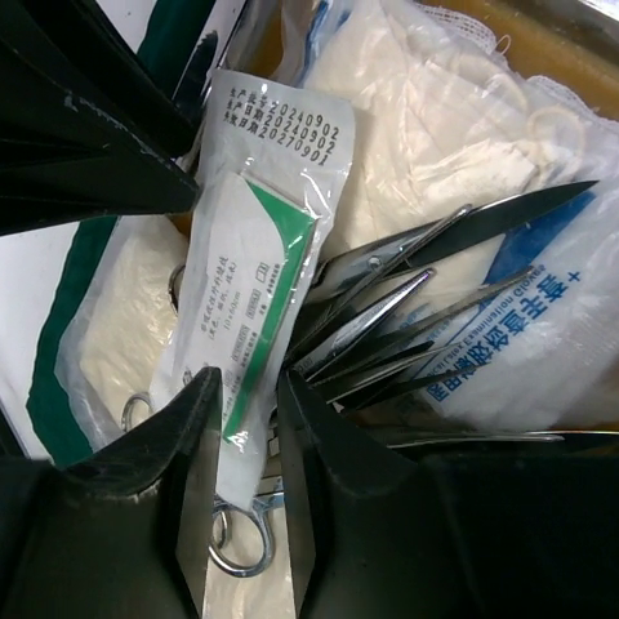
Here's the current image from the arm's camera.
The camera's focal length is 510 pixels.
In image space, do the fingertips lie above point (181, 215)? nope
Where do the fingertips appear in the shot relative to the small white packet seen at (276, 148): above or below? below
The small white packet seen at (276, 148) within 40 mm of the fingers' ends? nope
